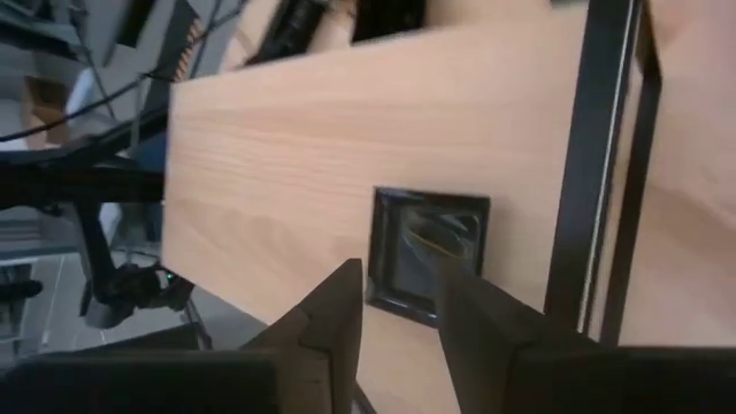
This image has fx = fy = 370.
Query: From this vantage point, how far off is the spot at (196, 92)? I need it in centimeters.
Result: 35.8cm
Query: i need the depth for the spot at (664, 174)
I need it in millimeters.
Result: 246mm
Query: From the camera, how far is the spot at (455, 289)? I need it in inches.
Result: 3.3in
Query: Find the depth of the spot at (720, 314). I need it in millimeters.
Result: 227mm
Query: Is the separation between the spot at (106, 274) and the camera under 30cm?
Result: no
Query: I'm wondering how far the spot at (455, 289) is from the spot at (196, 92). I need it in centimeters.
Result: 35.5cm
